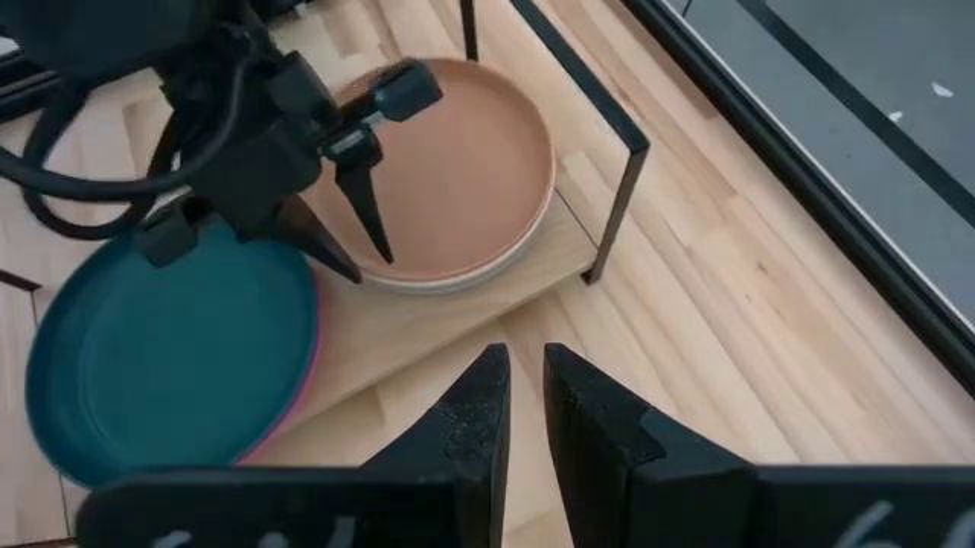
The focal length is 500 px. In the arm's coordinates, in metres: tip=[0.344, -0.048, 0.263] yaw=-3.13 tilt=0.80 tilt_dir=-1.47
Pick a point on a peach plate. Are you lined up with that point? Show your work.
Peach plate: pixel (456, 168)
Going straight down, the gripper lands at: (536, 462)
Offset right in the image ≈ -0.052 m
Offset up in the image ≈ 0.204 m
Image right, in the arm's axes = (cos(yaw), sin(yaw)) = (cos(-3.13), sin(-3.13)) = (-1.000, -0.012)
Image up, in the arm's axes = (-sin(yaw), cos(yaw)) = (0.012, -1.000)
Move = offset right × image right + offset up × image up = -0.052 × (-1.000, -0.012) + 0.204 × (0.012, -1.000) = (0.054, -0.203) m
Target = tip + move = (0.344, -0.048) + (0.054, -0.203) = (0.398, -0.251) m
Length of the move = √(0.054² + (-0.203)²) = 0.210 m
Lined up (within 0.02 m)? 0.210 ≥ 0.02, so no
